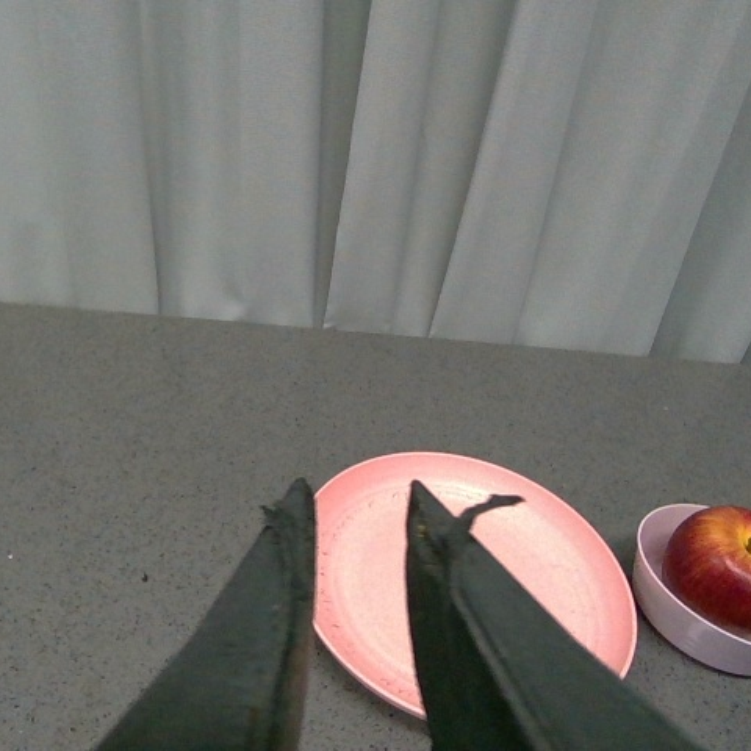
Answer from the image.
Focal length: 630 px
Would the gripper have to move left or right to meet the apple?
Answer:
Right.
In which lateral direction, left or right, does the plate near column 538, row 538 sit relative to the gripper?
Answer:
Right.
How far is the apple displaced vertically from the end effector's aim, in the end effector frame, in inches? Round it.
Answer:
Down 9 inches.
quick one: wrist camera frame, up or down for the fingers to point at the bowl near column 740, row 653
Answer:
Down.
how far left-right is the bowl relative to the hand
(in inches) Round it.
Answer:
Right 10 inches.
Distance from the jaw tips to the plate along the approach axis, in inches? Round it.
Answer:
11 inches.
